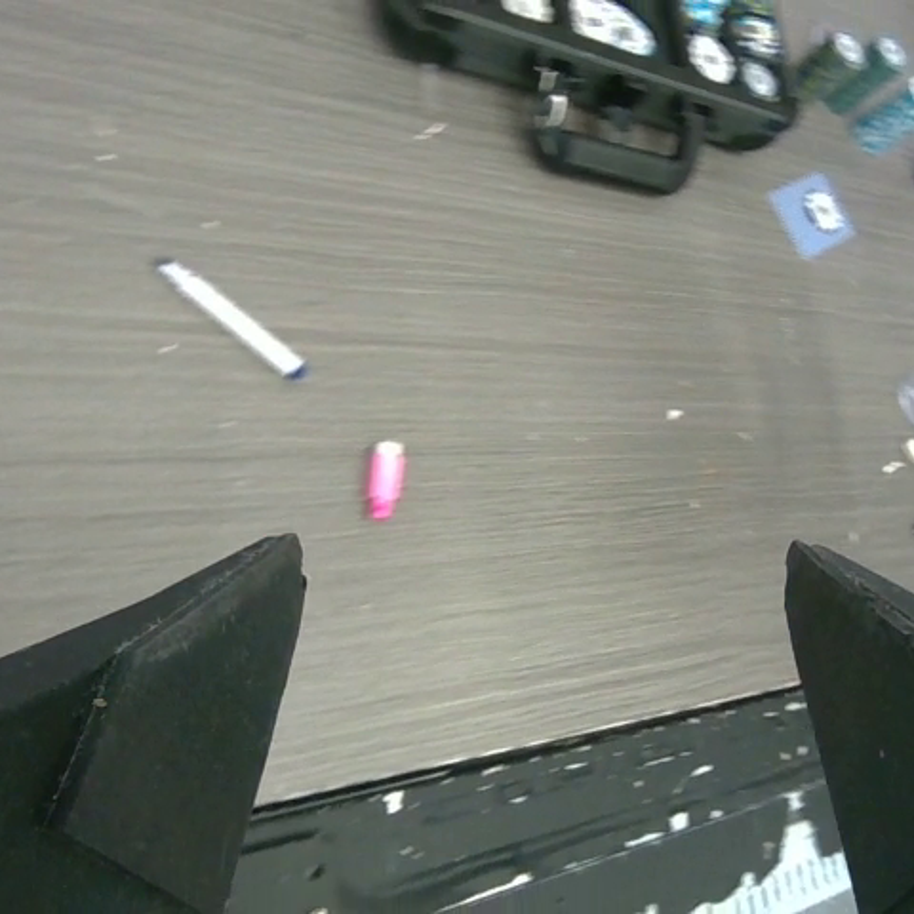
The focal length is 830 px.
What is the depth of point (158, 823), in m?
0.096
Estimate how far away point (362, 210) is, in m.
0.472
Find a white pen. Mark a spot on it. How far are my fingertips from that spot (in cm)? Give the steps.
Where the fingertips would meet: pixel (542, 561), depth: about 14.9 cm
White pen: pixel (195, 286), depth: about 40.6 cm
Ahead = object depth - fingertip depth = 40.6 - 14.9 = 25.7 cm
Right of the fingertips: about -17.6 cm
Down from the fingertips: about -10.5 cm
Total distance = sqrt(ahead^2 + right^2 + down^2) = sqrt(25.7^2 + (-17.6)^2 + (-10.5)^2) = 32.9 cm
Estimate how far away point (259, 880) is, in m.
0.354
